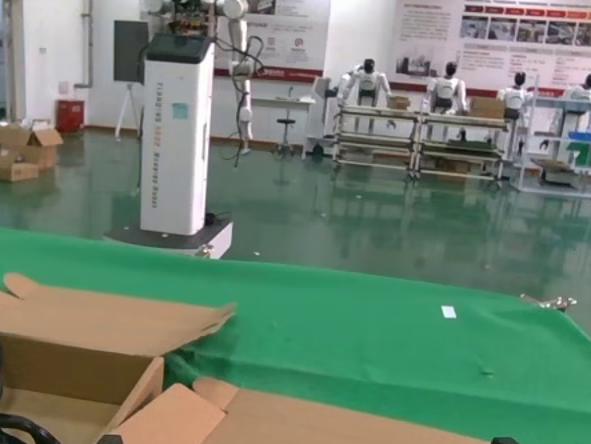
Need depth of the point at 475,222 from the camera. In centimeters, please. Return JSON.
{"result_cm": 447.1}
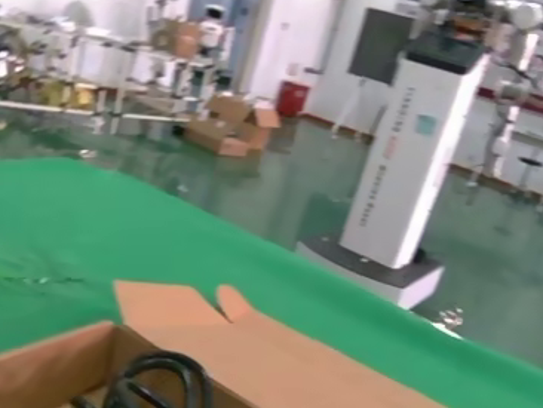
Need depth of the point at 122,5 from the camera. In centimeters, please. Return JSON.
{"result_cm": 548.4}
